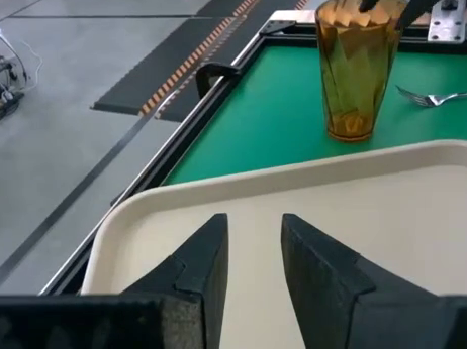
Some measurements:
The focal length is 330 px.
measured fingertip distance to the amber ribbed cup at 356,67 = 0.288 m
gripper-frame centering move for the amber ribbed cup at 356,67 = 0.124 m right, then 0.041 m up
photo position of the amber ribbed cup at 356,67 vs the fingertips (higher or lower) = higher
